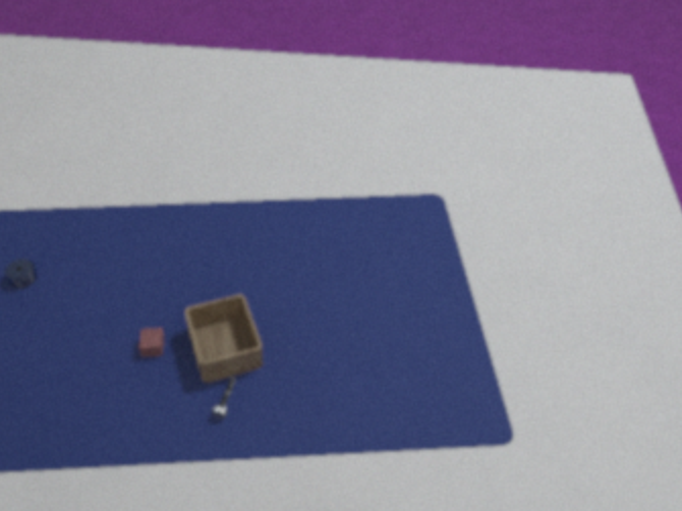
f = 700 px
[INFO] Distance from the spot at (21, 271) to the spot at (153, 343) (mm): 195mm
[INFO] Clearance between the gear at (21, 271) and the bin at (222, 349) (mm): 199mm
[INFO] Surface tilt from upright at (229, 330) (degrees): 90°
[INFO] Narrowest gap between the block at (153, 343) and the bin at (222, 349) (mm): 27mm
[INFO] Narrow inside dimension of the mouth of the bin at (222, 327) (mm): 59mm
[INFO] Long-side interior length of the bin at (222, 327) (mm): 71mm
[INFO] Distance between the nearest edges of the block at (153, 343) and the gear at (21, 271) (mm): 161mm
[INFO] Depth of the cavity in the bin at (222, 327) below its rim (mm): 30mm
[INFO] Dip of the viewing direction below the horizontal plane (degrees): 46°
